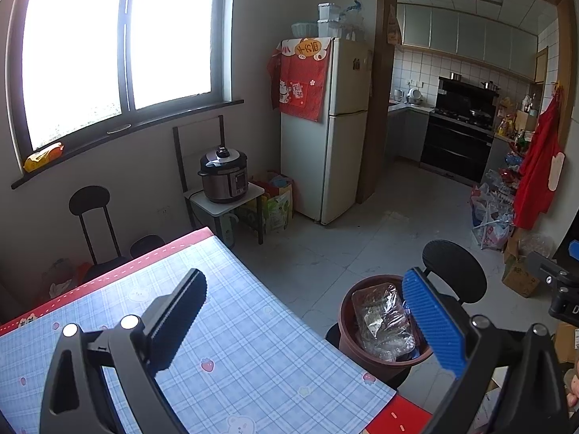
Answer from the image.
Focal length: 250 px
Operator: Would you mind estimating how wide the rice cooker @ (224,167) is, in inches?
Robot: Roughly 10.3 inches.
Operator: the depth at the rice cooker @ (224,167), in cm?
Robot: About 124.4 centimetres.
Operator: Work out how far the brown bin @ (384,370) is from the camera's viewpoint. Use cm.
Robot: The brown bin @ (384,370) sits about 43.0 centimetres away.
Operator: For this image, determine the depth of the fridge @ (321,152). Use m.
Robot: I'd say 1.646 metres.
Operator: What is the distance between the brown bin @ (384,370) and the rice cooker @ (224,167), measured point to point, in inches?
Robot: Estimated: 45.5 inches.
